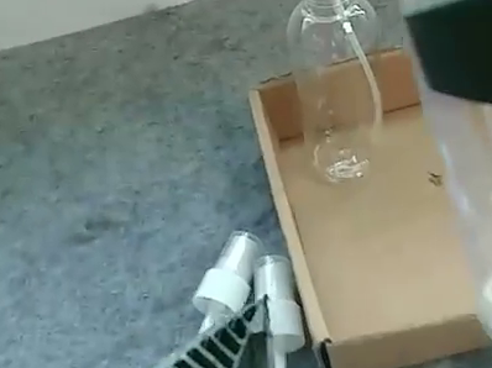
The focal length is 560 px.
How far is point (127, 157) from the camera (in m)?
0.340
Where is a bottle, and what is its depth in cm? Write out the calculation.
Location: (331, 27)
Edges: (290, 61), (367, 58)
Size in the image = √((367 − 290)² + (61 − 58)²) = 77 px
Actual size ≈ 3.4 cm
Depth = focal length × actual size / size in the image = 560 × 3.4 / 77 = 24.7 cm
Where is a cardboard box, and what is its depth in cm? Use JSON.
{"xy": [376, 250], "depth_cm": 27.2}
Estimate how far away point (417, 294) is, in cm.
25.5
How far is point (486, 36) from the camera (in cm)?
7.6
